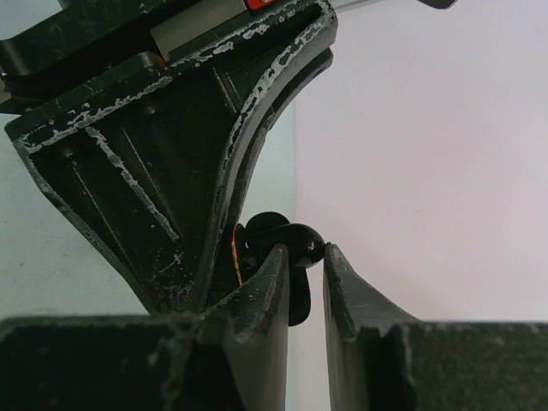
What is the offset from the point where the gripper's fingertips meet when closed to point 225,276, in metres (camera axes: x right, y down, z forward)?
(-0.031, 0.008, -0.010)

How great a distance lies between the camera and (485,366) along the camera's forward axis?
3.0 cm

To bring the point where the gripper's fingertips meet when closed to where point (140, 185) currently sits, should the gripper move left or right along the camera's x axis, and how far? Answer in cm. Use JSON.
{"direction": "left", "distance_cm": 5.5}

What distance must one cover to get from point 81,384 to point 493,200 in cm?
74.0

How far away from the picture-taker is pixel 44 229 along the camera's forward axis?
0.327 meters

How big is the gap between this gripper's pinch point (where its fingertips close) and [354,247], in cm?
62.2

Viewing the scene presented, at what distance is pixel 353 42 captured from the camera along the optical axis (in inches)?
32.68

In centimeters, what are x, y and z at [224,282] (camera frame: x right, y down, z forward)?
(-1.8, 2.8, 13.9)

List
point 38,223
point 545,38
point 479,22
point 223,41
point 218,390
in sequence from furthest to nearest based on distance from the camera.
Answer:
point 479,22
point 545,38
point 38,223
point 223,41
point 218,390

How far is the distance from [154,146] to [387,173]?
681 millimetres

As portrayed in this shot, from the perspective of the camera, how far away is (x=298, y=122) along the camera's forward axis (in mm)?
860

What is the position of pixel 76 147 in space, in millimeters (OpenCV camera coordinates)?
(-60, -18, 118)

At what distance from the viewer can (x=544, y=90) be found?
63.0cm

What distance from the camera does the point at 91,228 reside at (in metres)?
0.128

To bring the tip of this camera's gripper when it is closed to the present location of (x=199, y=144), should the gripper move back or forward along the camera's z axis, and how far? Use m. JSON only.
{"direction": "back", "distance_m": 0.030}

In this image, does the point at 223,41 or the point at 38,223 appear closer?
the point at 223,41

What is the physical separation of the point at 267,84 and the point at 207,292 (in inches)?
3.01

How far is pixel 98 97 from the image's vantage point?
0.348 feet

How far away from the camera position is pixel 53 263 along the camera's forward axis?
33.2 cm

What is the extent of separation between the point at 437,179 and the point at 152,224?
0.673 meters

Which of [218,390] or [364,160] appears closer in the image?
[218,390]

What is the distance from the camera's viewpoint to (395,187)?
0.730 m

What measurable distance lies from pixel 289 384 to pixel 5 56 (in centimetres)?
74.8

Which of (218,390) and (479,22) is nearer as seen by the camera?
(218,390)

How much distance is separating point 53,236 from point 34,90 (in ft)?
0.858

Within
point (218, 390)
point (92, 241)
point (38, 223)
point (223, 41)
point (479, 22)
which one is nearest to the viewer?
point (218, 390)

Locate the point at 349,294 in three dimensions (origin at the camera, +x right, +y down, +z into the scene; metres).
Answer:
(0.019, 0.022, 0.090)
